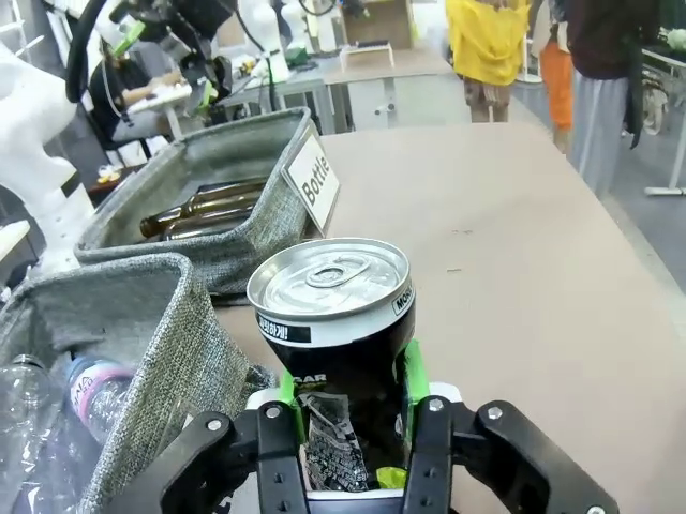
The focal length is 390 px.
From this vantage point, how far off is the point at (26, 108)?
around 16.3 inches
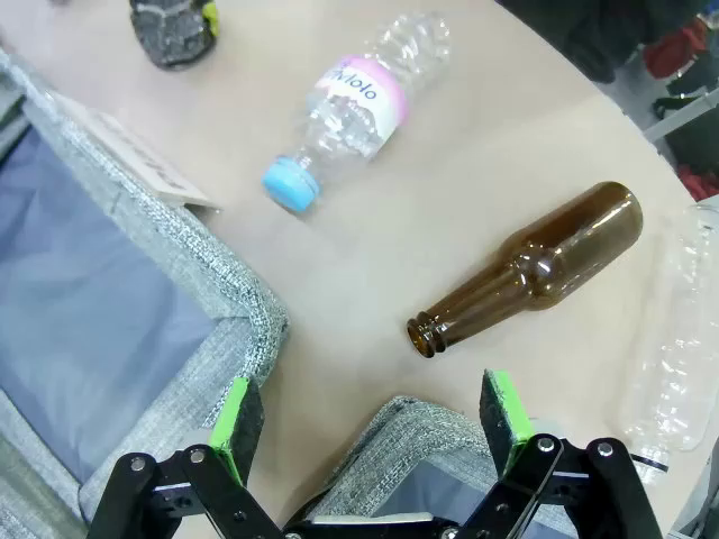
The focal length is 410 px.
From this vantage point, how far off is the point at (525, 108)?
around 11.6 inches
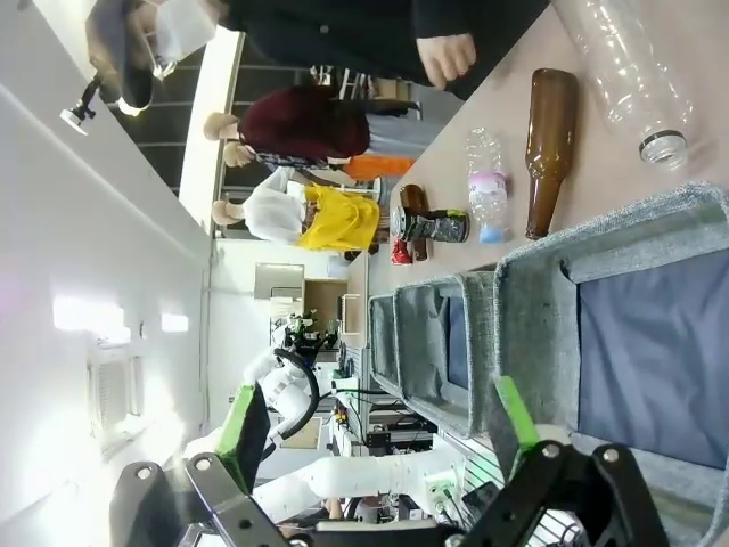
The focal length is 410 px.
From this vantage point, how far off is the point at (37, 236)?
around 69.6 inches
